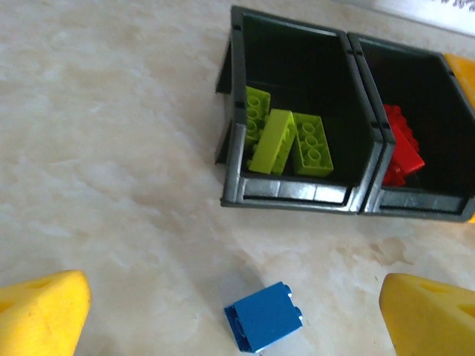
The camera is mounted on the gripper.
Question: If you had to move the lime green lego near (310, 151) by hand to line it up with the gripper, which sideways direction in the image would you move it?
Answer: Left.

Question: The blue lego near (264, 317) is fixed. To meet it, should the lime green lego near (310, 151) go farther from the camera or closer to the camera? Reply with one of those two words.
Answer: Closer.

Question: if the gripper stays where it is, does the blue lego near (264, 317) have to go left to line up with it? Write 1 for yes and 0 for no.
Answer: 1

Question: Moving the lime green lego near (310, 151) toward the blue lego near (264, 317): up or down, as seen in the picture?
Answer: Down.

